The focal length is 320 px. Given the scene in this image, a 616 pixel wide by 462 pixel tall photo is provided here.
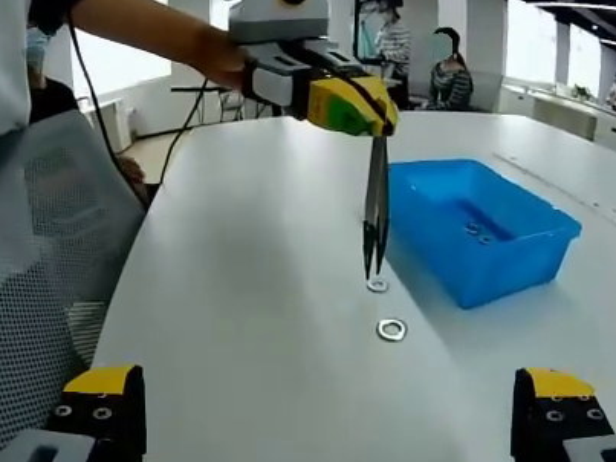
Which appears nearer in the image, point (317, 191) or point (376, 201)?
point (376, 201)

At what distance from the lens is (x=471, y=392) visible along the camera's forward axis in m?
0.14

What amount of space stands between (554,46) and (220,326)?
653.9 cm

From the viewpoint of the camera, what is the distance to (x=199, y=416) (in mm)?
144

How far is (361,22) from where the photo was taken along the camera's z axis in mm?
1766

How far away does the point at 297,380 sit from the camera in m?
0.17

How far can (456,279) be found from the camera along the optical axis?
209 mm

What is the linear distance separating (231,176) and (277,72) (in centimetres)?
28.6

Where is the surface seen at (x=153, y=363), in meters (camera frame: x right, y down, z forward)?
(-0.098, 0.083, 0.175)

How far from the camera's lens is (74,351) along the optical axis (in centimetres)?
19.6

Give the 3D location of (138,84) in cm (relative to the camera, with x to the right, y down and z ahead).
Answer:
(-242.3, -202.3, 375.9)

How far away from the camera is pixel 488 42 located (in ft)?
10.64

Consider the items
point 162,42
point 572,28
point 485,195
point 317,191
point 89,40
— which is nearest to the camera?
point 162,42

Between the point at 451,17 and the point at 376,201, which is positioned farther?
the point at 451,17

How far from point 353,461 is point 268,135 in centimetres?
64.1

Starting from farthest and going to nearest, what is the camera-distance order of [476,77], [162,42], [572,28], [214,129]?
1. [572,28]
2. [476,77]
3. [214,129]
4. [162,42]

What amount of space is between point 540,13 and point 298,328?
634.8cm

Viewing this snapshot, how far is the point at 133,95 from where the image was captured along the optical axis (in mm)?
3812

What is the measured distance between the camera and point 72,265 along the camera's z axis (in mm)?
239

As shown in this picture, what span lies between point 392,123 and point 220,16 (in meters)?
4.58

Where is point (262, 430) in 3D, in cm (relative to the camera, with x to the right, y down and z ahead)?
(-2.5, 10.0, 13.9)

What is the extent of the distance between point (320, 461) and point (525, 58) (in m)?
5.87

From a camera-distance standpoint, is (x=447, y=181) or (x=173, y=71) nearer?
(x=447, y=181)
